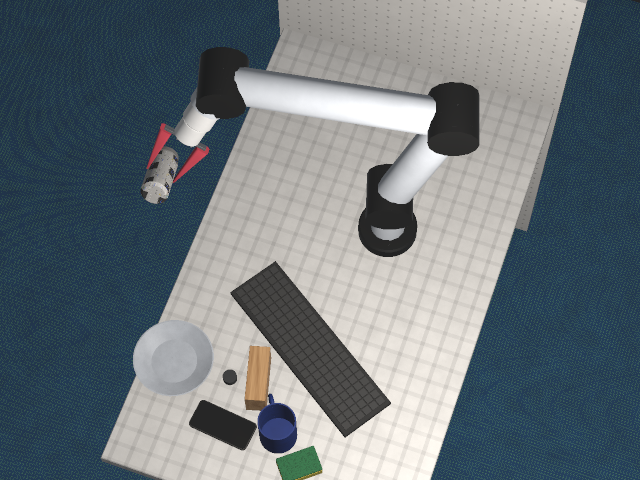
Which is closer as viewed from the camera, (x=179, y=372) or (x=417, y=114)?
(x=417, y=114)

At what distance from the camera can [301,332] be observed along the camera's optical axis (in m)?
3.585

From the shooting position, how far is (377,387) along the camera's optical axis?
352.8cm

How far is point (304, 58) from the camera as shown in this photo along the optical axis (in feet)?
12.796

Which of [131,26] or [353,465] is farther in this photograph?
[131,26]

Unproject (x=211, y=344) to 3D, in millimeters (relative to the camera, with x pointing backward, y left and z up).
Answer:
(-3563, 245, -236)

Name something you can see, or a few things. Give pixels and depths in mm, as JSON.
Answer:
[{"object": "mug", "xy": [277, 427], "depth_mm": 3502}, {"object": "phone", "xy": [222, 425], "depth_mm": 3501}]

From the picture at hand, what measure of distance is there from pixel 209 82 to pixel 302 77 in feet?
0.631

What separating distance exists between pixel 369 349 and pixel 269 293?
26.4cm

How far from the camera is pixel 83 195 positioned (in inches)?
178.51

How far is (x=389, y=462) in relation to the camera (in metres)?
3.471

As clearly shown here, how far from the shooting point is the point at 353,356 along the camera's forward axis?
356.1 cm

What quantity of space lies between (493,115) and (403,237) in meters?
0.411

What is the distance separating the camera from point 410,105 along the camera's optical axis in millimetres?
3181

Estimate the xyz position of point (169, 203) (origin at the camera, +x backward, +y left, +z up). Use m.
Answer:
(-4.521, 0.431, 0.105)

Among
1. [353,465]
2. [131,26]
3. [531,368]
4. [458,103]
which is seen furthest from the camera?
[131,26]

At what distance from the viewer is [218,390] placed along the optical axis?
354.4cm

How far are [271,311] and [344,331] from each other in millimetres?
173
